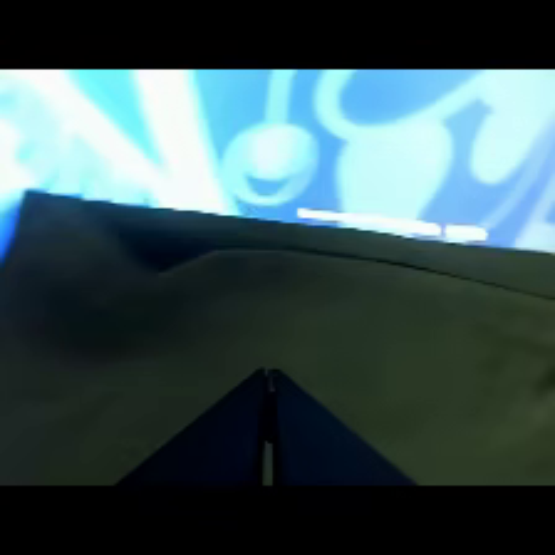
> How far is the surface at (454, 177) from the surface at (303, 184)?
Around 3.6 inches
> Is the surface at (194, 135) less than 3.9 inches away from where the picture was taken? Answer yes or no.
No
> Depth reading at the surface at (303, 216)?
Around 10.6 inches
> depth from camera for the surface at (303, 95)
Around 9.7 inches
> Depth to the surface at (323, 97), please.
Around 9.9 inches
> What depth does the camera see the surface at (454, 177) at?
Around 12.0 inches
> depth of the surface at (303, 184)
Around 10.3 inches
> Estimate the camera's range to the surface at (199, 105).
Around 9.0 inches
